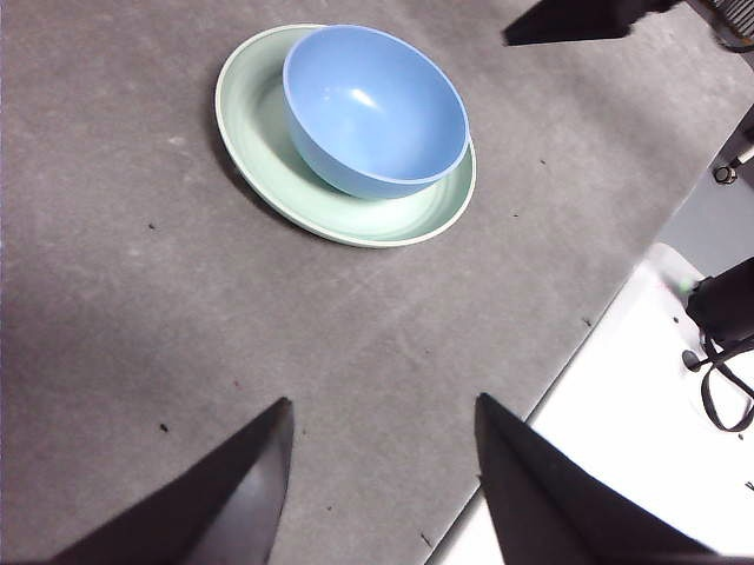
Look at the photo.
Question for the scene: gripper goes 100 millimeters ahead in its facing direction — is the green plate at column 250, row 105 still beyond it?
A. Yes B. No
A

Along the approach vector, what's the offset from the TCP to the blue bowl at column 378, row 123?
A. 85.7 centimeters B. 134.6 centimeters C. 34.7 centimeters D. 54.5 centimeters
C

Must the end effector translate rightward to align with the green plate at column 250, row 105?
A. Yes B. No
B

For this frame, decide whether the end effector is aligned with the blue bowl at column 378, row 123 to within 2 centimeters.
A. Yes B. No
B

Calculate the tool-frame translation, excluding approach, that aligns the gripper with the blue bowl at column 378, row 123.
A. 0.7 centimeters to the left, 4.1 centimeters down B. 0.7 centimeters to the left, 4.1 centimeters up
B

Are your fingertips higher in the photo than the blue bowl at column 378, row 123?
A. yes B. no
B

